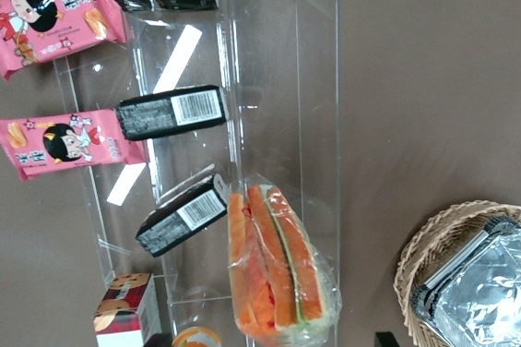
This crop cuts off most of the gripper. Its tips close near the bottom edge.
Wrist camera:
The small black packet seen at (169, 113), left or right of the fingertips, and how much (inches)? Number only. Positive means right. -3.3
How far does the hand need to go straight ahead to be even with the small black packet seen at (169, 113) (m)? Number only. 0.111
